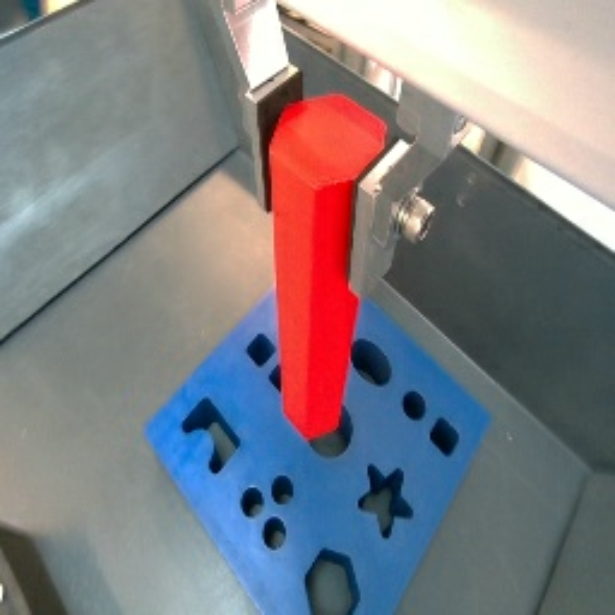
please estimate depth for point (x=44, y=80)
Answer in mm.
Around 404 mm
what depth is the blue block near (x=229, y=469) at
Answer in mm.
Around 321 mm
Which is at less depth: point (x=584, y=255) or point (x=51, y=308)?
Point (x=584, y=255)
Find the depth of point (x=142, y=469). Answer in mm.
Around 367 mm
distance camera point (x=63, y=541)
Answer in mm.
Around 339 mm
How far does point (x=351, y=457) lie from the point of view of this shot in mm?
Around 327 mm
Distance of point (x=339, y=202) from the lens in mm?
Around 115 mm
